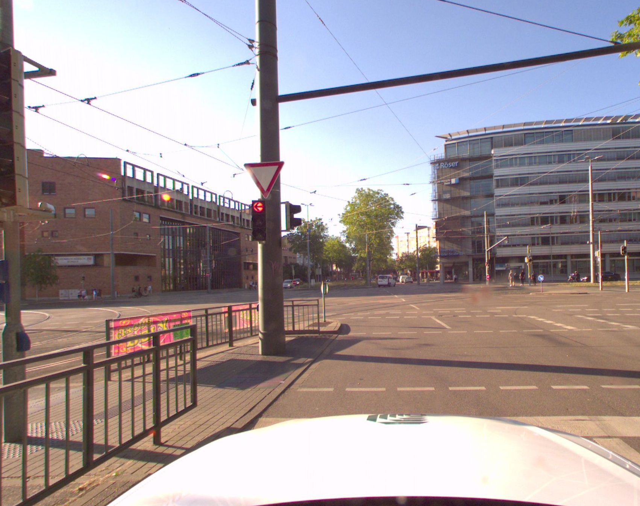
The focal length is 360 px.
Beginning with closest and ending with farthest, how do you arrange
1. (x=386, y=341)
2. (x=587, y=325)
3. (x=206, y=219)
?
(x=386, y=341), (x=587, y=325), (x=206, y=219)

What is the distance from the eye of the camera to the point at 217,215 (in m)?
85.1

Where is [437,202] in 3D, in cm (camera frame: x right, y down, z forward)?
(2081, -870, 6128)

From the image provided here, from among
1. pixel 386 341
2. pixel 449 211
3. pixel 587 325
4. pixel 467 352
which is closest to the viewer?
pixel 467 352

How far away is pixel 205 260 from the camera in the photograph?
66603 millimetres

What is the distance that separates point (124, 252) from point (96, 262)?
10.9 meters

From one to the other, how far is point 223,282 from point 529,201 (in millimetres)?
59153

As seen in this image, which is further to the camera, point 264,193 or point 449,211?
point 449,211

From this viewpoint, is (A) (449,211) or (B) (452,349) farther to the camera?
(A) (449,211)

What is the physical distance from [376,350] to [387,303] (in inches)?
567

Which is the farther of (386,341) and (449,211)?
(449,211)

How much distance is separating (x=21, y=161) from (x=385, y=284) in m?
51.6

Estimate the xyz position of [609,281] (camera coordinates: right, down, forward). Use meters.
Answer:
(32.63, 3.04, 35.46)

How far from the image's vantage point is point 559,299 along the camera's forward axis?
18.2 m

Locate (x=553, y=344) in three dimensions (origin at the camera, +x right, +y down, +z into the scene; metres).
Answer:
(5.14, 1.97, 7.08)

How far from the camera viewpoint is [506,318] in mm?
11911

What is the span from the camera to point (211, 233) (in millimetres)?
75794

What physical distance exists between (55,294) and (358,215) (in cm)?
4660

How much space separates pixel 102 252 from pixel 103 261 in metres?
1.26

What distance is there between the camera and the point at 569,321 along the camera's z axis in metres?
10.4

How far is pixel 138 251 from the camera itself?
63.5m

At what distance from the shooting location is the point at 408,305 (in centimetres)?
1932

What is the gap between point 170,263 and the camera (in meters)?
68.8
